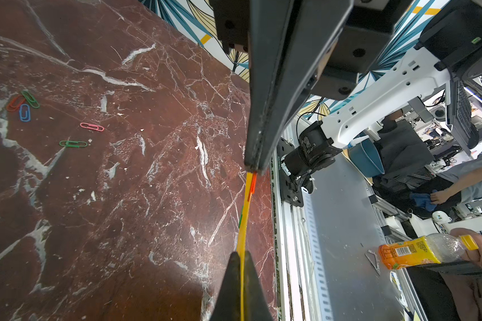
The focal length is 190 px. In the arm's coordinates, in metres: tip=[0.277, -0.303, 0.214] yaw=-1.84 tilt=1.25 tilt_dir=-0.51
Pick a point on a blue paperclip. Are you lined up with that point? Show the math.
Blue paperclip: at (23, 113)
Spot straight below the gripper: (142, 295)
Error right in the image ~ -0.197 m
Error up in the image ~ 0.166 m
Image right, in the arm's axes = (cos(yaw), sin(yaw)) = (cos(-1.84), sin(-1.84)) = (-0.266, -0.964)
Image up, in the arm's axes = (-sin(yaw), cos(yaw)) = (0.964, -0.266)
Move = error right * image right + error up * image up = -0.197 * (-0.266, -0.964) + 0.166 * (0.964, -0.266) = (0.212, 0.146) m
Target = tip + move = (0.277, -0.303) + (0.212, 0.146) = (0.489, -0.157) m
Distance to move = sqrt(0.212**2 + 0.146**2) = 0.257 m
Lined up (within 0.02 m)? 0.257 >= 0.02, so no
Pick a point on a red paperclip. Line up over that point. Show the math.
Red paperclip: at (85, 125)
Spot straight below the gripper: (142, 295)
Error right in the image ~ -0.138 m
Error up in the image ~ 0.183 m
Image right, in the arm's axes = (cos(yaw), sin(yaw)) = (cos(-1.84), sin(-1.84)) = (-0.266, -0.964)
Image up, in the arm's axes = (-sin(yaw), cos(yaw)) = (0.964, -0.266)
Move = error right * image right + error up * image up = -0.138 * (-0.266, -0.964) + 0.183 * (0.964, -0.266) = (0.213, 0.084) m
Target = tip + move = (0.277, -0.303) + (0.213, 0.084) = (0.490, -0.219) m
Distance to move = sqrt(0.213**2 + 0.084**2) = 0.229 m
Lined up already (within 0.02 m)? 0.229 >= 0.02, so no
